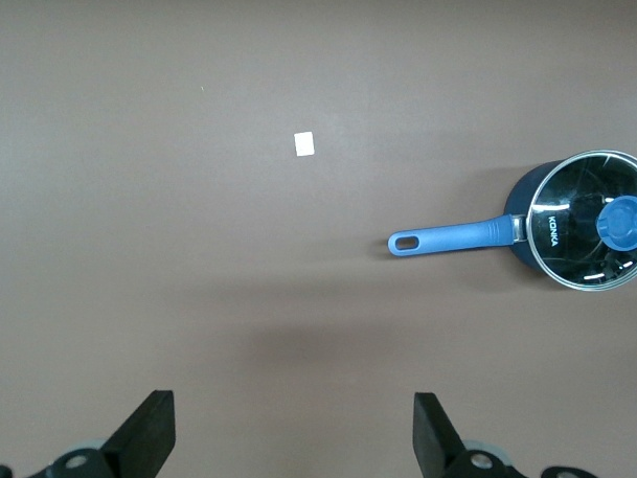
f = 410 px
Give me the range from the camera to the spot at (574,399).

That's 594 mm.

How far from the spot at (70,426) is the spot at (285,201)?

Just about 472 mm.

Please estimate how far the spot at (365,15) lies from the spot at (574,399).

631 mm or so.

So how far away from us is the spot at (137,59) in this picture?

Roughly 558 mm.

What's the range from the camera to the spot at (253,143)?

Roughly 566 mm.

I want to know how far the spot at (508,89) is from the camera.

Roughly 557 mm.

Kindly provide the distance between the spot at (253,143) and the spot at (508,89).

That's roughly 360 mm.

